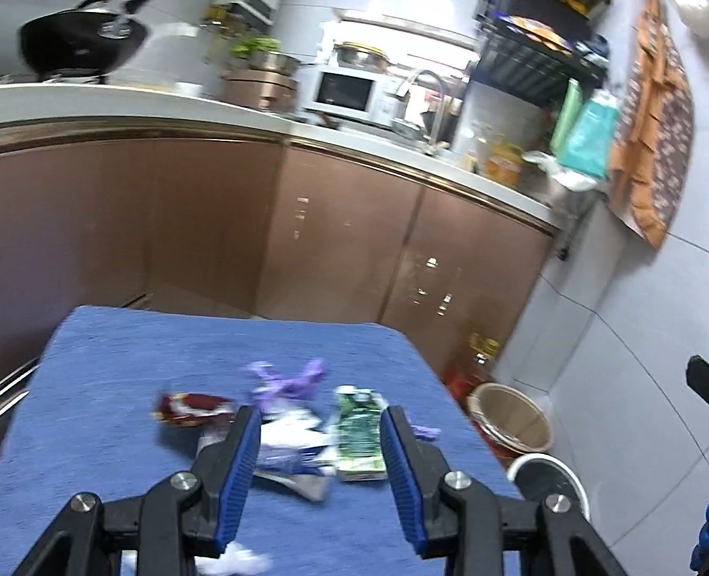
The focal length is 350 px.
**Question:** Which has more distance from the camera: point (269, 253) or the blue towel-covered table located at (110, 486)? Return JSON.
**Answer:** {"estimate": "point (269, 253)"}

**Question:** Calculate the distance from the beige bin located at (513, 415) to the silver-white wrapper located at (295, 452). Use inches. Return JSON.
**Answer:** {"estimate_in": 35.0}

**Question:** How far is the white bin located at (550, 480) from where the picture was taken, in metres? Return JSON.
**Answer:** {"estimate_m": 0.628}

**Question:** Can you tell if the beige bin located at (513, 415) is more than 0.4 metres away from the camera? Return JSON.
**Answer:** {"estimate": true}

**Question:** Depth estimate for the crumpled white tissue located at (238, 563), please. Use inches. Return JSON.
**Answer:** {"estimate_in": 7.2}

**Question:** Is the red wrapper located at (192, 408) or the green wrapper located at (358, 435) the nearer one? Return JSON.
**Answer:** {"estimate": "red wrapper"}

